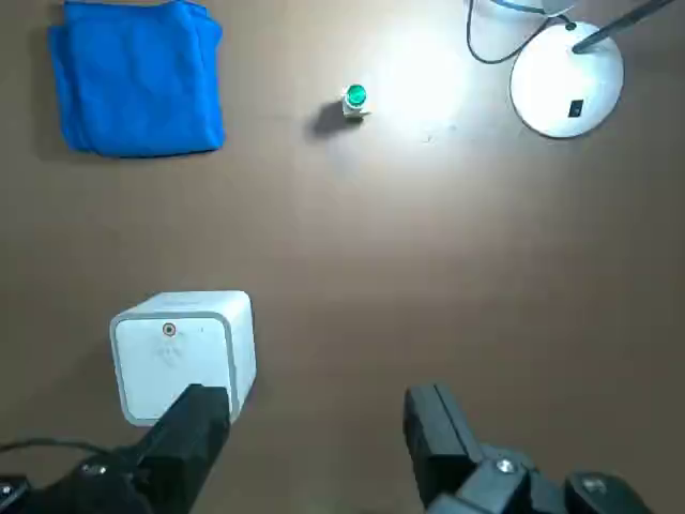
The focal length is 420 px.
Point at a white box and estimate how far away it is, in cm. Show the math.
Pixel: (179, 339)
Edges: (115, 361), (254, 354)
Apparent size = sqrt((254 - 115)^2 + (361 - 354)^2) = 139 px
Real size ≈ 17.2 cm
Distance from the camera = focal length * real size / apparent size = 420 * 17.2 / 139 = 52.0 cm
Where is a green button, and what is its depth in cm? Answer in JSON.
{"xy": [355, 91], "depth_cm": 47.0}
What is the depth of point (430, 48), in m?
0.53
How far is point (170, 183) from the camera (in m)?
0.57
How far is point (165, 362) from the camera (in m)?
0.50
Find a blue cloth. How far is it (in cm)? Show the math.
Pixel: (134, 66)
Edges: (56, 80), (215, 75)
Apparent size = sqrt((215 - 56)^2 + (80 - 75)^2) = 159 px
Real size ≈ 20.7 cm
Distance from the camera = focal length * real size / apparent size = 420 * 20.7 / 159 = 54.7 cm
